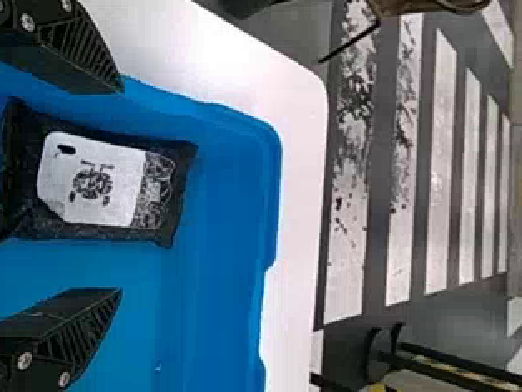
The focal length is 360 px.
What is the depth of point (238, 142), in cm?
30.8
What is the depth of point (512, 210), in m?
5.62
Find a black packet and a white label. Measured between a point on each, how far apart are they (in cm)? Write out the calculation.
Black packet: at (24, 220), depth ≈ 21.9 cm
White label: at (90, 171), depth ≈ 23.3 cm
Gap across the image ≈ 4.6 cm
Depth gap = 23.3 - 21.9 = 1.4 cm
Distance = √(gap across the image² + depth gap²) = √(4.6² + 1.4²) = 4.8 cm
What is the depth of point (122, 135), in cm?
27.2
